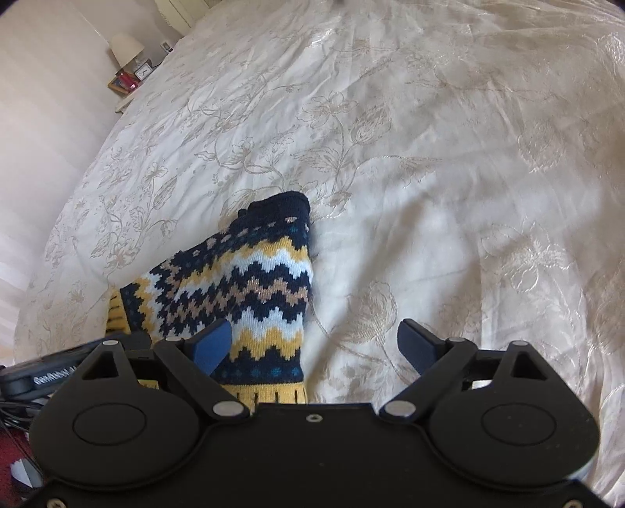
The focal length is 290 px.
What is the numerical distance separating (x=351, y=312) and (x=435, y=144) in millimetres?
173

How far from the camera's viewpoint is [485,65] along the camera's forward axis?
9.41 inches

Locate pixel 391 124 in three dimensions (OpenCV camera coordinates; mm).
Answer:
(79, -137, 276)

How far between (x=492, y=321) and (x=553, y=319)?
45mm

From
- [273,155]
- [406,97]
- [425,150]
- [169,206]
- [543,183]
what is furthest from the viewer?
[169,206]

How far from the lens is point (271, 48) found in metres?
0.526

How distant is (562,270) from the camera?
5.85 inches

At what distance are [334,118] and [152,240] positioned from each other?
0.949 ft

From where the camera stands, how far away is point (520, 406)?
0.047m

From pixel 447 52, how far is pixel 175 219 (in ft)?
1.412

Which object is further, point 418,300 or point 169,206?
point 169,206

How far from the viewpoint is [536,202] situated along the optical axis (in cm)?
17.7

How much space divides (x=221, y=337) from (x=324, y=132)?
0.264m

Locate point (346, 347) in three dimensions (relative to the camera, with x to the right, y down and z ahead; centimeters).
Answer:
(2.1, 6.3, 19.5)

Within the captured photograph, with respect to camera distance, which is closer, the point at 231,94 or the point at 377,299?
the point at 377,299

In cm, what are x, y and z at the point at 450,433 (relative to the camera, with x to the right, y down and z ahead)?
(2.6, 3.5, 4.5)

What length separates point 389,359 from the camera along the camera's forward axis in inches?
7.11

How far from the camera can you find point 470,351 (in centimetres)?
8.0

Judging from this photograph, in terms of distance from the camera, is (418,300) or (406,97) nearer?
(418,300)

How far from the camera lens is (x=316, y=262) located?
240mm

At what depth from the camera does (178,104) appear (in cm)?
56.7

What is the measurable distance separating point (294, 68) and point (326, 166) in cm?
25.8

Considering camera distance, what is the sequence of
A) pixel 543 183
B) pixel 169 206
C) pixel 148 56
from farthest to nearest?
pixel 148 56 → pixel 169 206 → pixel 543 183
